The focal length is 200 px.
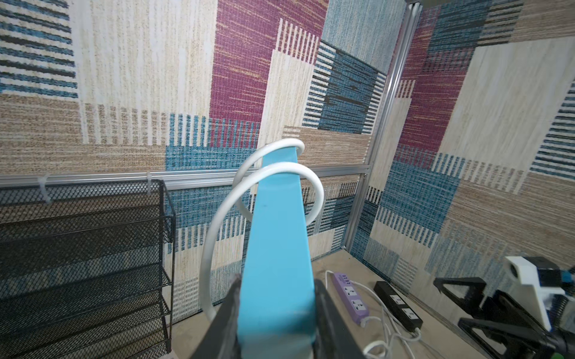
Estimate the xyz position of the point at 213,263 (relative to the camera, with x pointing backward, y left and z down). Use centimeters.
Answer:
(-54.0, 17.4, 22.3)

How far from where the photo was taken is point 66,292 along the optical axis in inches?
13.20

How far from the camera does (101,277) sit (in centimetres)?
36.5

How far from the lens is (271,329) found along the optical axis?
0.073 meters

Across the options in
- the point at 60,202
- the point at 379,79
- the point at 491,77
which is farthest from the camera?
the point at 379,79

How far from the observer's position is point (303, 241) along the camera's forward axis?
102 mm

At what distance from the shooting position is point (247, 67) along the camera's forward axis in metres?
0.430

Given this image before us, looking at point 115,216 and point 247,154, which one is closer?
point 115,216

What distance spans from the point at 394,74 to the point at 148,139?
2.738 ft

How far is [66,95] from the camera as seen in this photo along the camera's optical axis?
0.284 meters

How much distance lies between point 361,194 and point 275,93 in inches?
24.28

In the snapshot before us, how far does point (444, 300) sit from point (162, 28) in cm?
105.2

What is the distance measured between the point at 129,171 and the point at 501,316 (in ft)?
2.222

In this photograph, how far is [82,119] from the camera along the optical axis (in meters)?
0.301

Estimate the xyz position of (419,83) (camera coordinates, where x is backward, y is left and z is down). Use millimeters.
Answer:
(-716, -504, -306)

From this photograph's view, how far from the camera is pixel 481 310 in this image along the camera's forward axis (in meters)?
0.371

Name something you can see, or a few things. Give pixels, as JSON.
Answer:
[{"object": "white cord", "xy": [280, 168]}]

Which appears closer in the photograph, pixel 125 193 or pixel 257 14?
pixel 125 193
